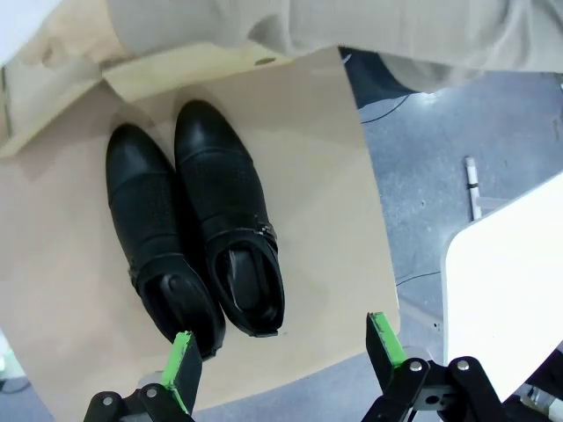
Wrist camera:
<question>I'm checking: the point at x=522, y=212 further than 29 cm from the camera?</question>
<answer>yes</answer>
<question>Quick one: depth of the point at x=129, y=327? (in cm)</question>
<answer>37.1</answer>
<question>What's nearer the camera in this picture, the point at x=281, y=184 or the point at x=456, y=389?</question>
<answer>point at x=456, y=389</answer>
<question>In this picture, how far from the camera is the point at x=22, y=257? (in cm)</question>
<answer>32.6</answer>
